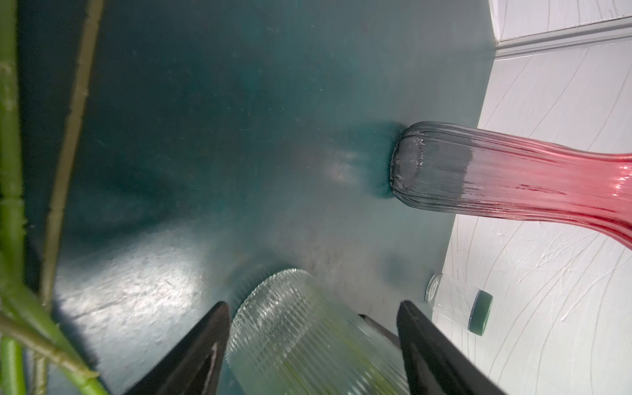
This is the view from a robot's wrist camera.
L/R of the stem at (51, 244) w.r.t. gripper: Left.
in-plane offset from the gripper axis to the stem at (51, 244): Left: 10.5 cm, up: 3.0 cm.
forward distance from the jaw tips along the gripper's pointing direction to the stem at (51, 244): 0.8 cm.
